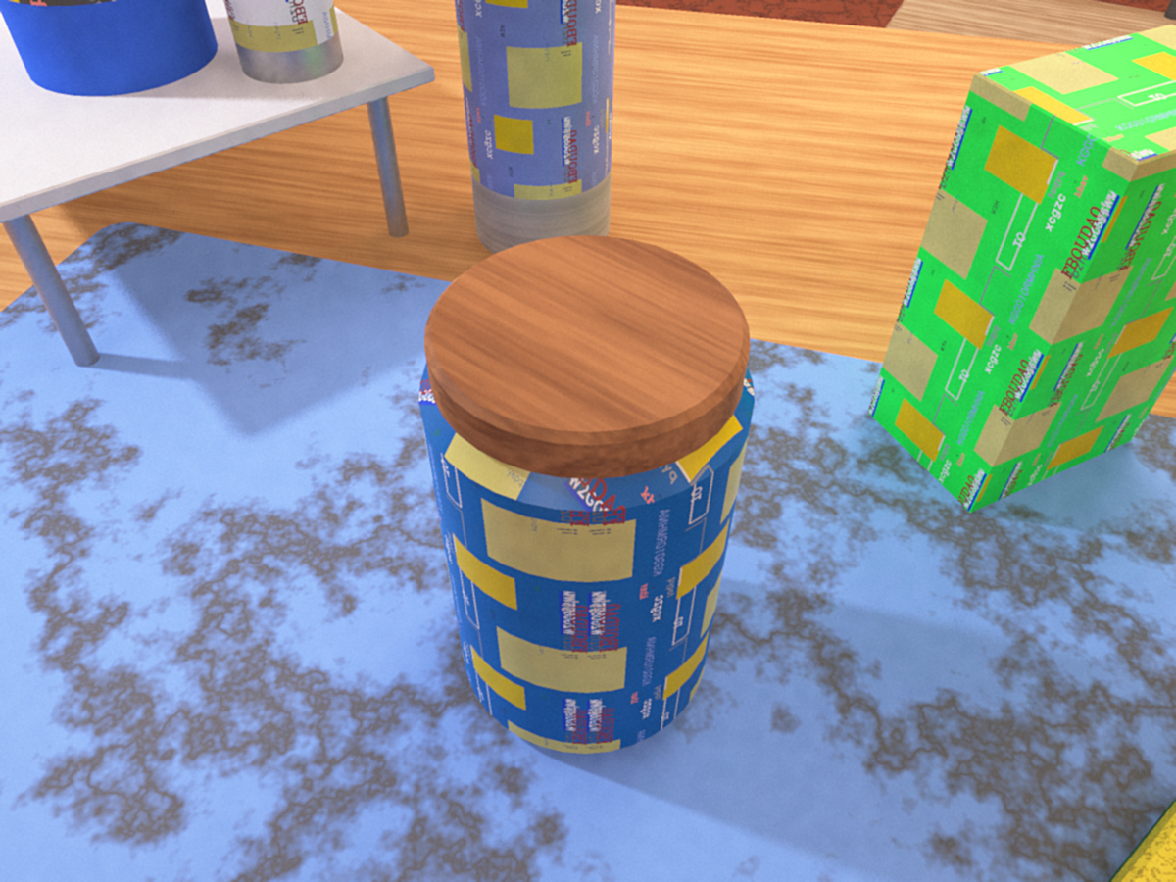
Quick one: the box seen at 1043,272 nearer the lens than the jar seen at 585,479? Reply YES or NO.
NO
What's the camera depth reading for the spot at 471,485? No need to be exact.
Looks like 0.21 m.
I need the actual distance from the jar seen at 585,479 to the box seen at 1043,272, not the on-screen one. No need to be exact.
Just about 0.19 m.
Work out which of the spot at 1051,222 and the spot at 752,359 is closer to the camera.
The spot at 1051,222, it seems.
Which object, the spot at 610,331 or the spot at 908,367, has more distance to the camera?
The spot at 908,367 is further away.
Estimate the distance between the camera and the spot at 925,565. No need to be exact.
Around 0.35 m.
